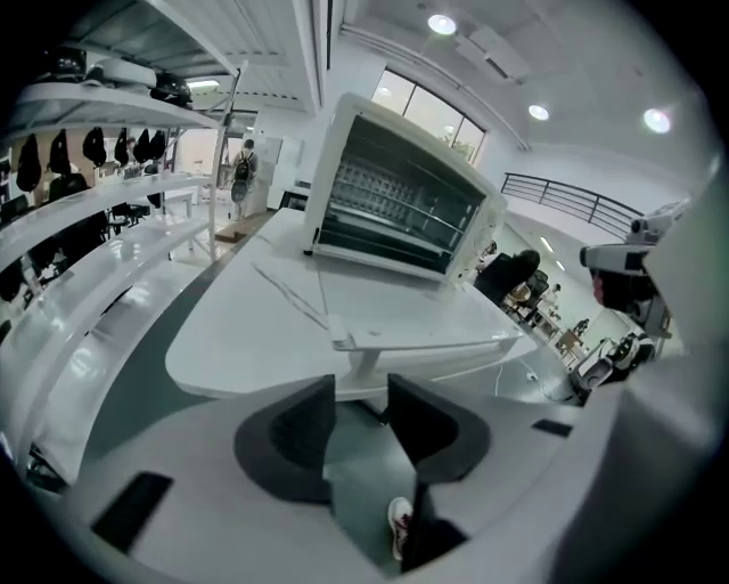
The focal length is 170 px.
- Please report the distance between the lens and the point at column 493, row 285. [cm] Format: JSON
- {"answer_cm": 159.5}
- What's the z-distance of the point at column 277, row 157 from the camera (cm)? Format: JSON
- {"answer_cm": 284.8}
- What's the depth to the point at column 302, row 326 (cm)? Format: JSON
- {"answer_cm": 17.0}
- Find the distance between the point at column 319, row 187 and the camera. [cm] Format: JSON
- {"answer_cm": 23.2}
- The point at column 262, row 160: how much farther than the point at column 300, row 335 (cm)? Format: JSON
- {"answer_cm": 258.8}
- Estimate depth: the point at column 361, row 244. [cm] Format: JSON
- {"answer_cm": 33.9}
